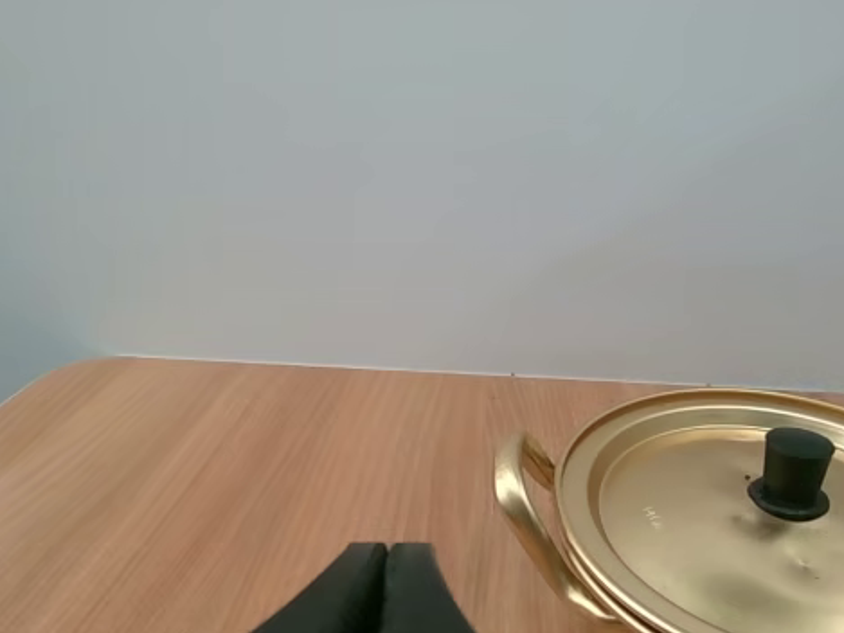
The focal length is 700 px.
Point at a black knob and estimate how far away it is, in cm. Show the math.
Pixel: (787, 490)
Edge pixels: (787, 518), (795, 429)
Size in the image = √((795 - 787)² + (518 - 429)²) = 89 px
Real size ≈ 3.2 cm
Depth = focal length · real size / size in the image = 700 · 3.2 / 89 = 25.2 cm
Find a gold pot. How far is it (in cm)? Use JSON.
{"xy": [796, 578], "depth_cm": 22.2}
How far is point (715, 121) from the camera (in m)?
0.408
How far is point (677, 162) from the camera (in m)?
0.421
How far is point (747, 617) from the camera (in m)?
0.211
